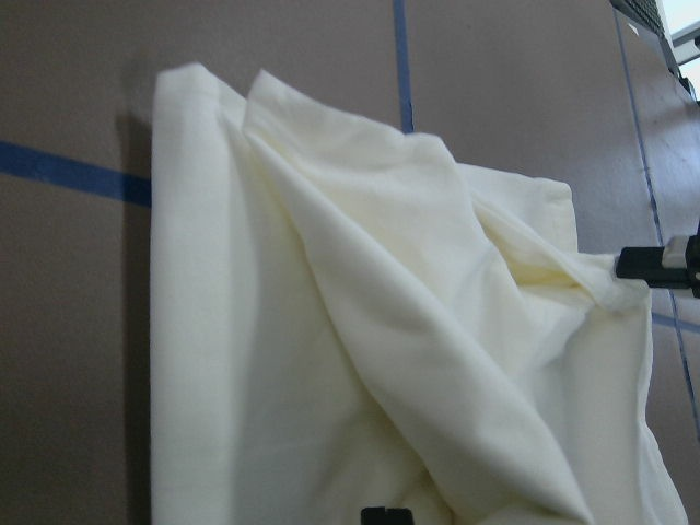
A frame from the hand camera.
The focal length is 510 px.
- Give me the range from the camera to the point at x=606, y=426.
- 30.2 centimetres
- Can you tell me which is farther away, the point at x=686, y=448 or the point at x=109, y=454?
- The point at x=686, y=448
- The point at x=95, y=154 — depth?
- 16.3 centimetres
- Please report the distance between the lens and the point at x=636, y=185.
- 52.1 centimetres
